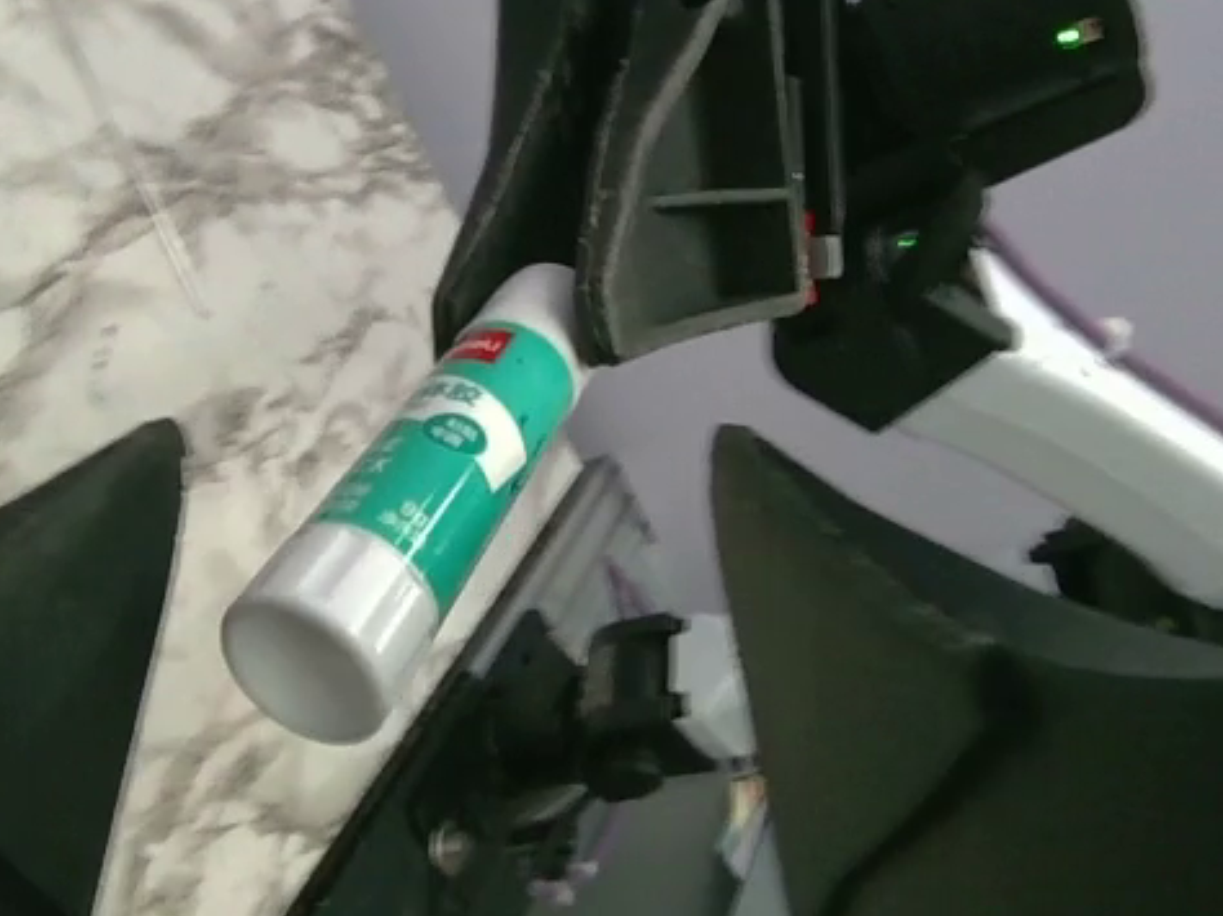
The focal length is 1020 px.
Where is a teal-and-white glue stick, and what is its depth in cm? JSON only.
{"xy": [419, 504], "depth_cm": 11.2}
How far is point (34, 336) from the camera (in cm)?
45.9
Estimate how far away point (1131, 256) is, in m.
0.674
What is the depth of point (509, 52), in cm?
19.9
